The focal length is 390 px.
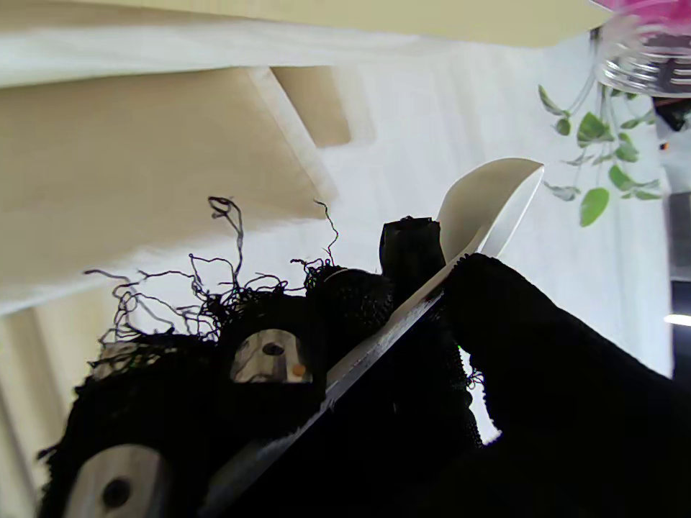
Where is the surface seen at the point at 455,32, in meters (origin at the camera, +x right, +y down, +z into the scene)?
(0.187, -0.384, 0.667)

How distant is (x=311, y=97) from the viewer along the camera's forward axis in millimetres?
546

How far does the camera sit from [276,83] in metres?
0.519

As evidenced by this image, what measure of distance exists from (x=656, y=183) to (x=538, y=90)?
425 mm

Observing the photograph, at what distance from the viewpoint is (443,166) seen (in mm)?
666

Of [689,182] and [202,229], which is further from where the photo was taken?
[689,182]

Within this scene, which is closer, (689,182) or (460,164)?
(460,164)

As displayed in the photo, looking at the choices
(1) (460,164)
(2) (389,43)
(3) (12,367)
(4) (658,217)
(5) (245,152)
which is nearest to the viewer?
(3) (12,367)

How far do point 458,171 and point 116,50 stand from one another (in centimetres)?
52.0

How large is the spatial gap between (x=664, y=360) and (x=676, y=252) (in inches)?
83.35

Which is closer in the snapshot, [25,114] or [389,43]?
[25,114]

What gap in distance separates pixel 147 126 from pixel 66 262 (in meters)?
0.170

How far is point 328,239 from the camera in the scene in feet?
1.771

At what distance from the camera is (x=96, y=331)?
0.395 meters

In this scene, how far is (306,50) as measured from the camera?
546mm

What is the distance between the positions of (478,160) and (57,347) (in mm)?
672

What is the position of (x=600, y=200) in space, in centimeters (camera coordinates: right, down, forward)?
(60.0, -13.8, 92.7)

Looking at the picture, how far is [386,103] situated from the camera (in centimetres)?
61.4

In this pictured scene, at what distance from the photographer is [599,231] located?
0.922m

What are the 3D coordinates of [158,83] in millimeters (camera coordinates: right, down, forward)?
(-215, -203, 449)

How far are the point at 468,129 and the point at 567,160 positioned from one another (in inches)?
12.61

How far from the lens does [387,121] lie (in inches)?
24.01

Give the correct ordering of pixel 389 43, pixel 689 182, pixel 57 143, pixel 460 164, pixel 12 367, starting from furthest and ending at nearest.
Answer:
pixel 689 182, pixel 460 164, pixel 389 43, pixel 57 143, pixel 12 367
